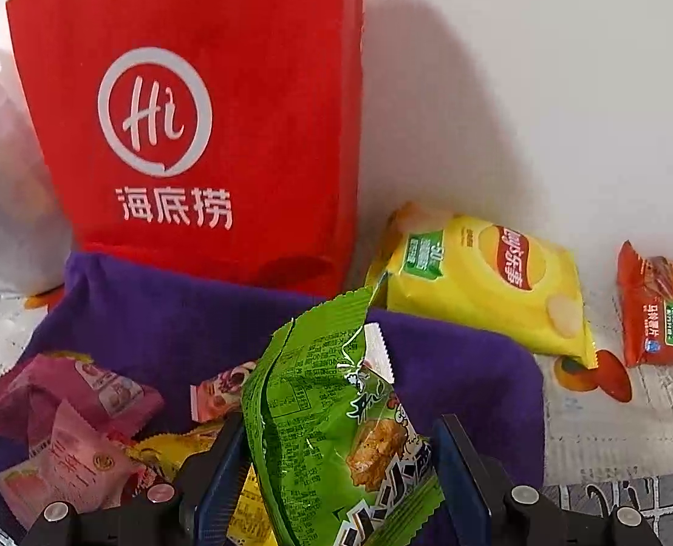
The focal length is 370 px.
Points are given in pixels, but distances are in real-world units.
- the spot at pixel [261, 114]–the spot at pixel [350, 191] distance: 9 cm.
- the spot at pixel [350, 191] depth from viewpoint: 24 cm.
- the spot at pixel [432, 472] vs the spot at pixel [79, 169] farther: The spot at pixel [79, 169].
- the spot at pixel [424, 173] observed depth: 31 cm.
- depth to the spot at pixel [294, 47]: 15 cm.
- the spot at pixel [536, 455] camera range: 17 cm.
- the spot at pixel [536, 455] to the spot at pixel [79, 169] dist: 35 cm.
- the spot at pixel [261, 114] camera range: 18 cm.
